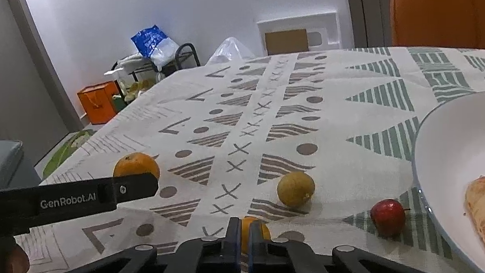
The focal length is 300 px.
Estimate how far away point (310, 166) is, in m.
0.250
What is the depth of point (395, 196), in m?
0.200
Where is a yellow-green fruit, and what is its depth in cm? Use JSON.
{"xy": [294, 189], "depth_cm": 21.4}
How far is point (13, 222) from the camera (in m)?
0.108
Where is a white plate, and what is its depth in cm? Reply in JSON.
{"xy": [450, 136], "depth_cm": 19.9}
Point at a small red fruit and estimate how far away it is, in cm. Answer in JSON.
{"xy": [387, 216], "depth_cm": 17.1}
